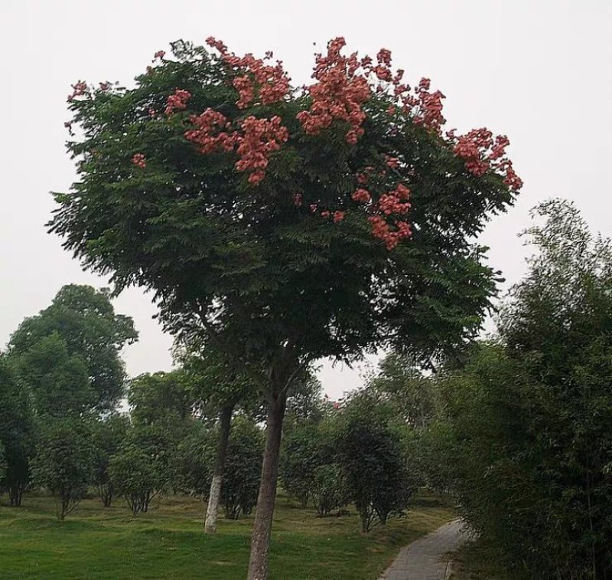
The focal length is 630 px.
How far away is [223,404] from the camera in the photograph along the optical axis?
19.0m

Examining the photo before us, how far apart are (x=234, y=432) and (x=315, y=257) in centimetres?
1860

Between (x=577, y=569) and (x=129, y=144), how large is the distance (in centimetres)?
834

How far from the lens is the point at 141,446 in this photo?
28.2 metres

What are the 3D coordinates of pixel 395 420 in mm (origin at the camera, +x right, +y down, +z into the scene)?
(4639, 6770, 32656)

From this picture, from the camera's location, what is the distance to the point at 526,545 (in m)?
7.88

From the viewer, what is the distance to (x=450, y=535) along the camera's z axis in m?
21.2

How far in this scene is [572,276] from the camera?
7469 mm

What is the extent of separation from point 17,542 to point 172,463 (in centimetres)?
1229

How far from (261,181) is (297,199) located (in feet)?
2.79

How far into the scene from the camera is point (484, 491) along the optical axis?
841 cm

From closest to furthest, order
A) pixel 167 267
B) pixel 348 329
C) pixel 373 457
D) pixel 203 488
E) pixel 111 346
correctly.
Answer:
pixel 167 267
pixel 348 329
pixel 373 457
pixel 203 488
pixel 111 346

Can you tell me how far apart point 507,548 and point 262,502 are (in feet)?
15.0

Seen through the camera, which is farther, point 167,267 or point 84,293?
point 84,293

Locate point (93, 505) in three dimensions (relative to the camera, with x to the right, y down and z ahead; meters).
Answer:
(-10.92, 11.06, 32.28)

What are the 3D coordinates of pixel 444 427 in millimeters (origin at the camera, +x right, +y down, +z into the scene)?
(3624, 3574, 16375)

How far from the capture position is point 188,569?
41.3ft

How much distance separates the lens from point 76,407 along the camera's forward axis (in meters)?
39.9

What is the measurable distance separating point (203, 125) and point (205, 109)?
0.99 m

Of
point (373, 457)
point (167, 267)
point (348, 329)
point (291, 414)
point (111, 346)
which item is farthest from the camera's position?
point (111, 346)

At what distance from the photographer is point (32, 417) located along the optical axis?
31.4 metres

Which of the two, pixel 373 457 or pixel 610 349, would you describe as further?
pixel 373 457

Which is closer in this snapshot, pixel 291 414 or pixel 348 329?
pixel 348 329
